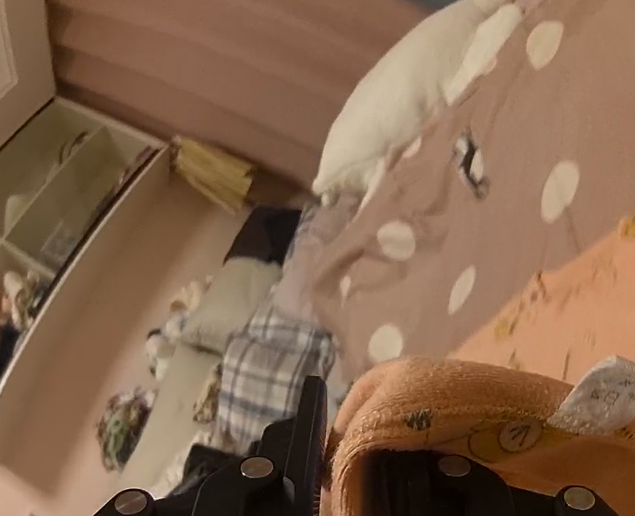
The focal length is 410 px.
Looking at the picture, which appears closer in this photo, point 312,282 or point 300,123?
point 312,282

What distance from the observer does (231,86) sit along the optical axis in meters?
1.584

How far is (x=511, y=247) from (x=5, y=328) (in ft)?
5.816

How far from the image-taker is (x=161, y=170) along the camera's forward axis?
6.192ft

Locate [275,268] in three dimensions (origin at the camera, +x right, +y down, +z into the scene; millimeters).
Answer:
(-162, 38, 1586)

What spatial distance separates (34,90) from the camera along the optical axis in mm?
1654

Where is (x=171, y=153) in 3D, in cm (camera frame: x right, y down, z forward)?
(-71.2, -50.7, 187.9)

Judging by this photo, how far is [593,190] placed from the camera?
12.76 inches

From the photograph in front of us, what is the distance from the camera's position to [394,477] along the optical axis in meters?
0.075

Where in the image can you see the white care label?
[615,396]

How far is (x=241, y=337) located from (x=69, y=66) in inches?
66.80

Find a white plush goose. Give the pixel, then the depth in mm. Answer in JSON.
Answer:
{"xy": [437, 51], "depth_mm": 668}

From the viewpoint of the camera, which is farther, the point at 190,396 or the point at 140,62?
the point at 140,62

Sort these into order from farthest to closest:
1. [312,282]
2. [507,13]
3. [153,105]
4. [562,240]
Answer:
[153,105] → [312,282] → [507,13] → [562,240]

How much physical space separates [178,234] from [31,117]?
113.3 centimetres

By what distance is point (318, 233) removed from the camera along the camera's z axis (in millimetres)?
1296

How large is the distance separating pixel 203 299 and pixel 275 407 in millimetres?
732

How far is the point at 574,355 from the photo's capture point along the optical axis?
0.835 feet

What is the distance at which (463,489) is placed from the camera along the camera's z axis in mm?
65
